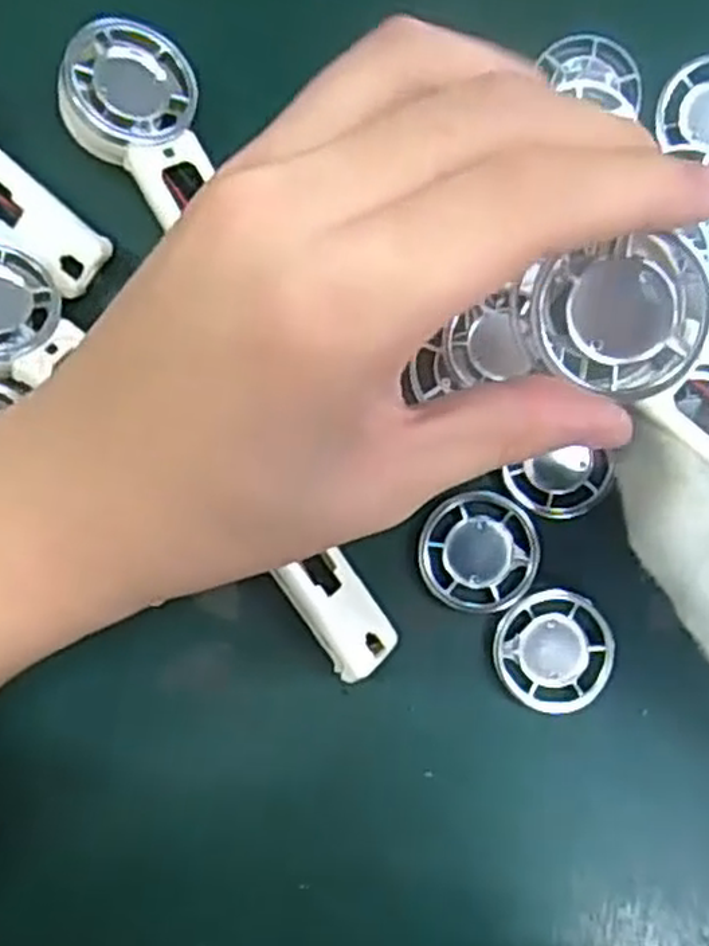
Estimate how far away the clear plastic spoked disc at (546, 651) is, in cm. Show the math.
Edge pixels: (553, 588), (553, 715)
Real size: about 4.2 cm
Size in the image = 715 - 588 = 127 px
Focal length: about 920 px
Distance = focal length * real size / size in the image = 920 * 4.2 / 127 = 30.4 cm
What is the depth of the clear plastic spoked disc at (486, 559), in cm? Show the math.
Edge pixels: (416, 551), (540, 551)
Real size: about 4.0 cm
Size in the image = 540 - 416 = 124 px
Distance = focal length * real size / size in the image = 920 * 4.0 / 124 = 29.7 cm
